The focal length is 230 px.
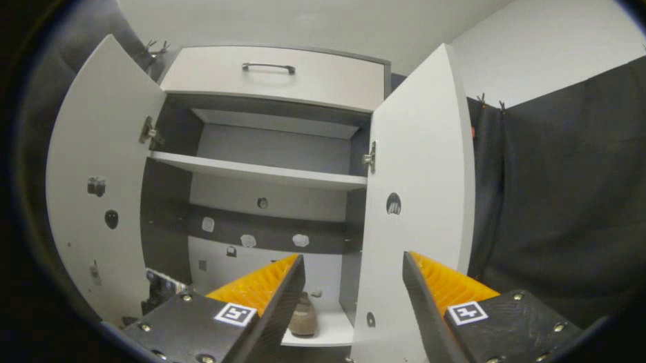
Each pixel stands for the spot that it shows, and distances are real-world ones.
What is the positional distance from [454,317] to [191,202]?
711 millimetres

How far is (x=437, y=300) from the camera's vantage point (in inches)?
3.17

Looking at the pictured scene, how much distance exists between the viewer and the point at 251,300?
90mm

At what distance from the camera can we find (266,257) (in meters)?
0.638

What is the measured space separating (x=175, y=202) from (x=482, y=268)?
1252 millimetres

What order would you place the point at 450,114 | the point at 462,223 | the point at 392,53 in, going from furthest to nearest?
the point at 392,53, the point at 450,114, the point at 462,223

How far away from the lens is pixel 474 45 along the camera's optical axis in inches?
45.70

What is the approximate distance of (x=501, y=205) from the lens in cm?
78.5

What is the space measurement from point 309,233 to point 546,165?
3.358ft

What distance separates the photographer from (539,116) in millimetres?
628

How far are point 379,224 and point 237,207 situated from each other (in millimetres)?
464

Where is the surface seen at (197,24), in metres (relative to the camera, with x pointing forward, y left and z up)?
(1.324, 1.275, 1.585)

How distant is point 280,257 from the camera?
2.105 feet

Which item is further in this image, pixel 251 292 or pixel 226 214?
pixel 226 214

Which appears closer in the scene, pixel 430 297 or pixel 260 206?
pixel 430 297

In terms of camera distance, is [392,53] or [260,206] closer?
[260,206]

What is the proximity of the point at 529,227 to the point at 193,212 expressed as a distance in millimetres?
1279

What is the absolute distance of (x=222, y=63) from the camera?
15.06 inches

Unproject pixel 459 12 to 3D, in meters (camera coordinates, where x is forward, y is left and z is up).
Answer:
(1.023, -1.052, 1.556)

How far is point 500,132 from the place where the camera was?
821 millimetres

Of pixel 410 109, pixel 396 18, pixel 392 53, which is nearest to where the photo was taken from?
pixel 410 109

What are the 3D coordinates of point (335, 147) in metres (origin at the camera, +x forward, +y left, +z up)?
(0.689, -0.038, 0.122)

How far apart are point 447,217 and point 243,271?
2.125ft
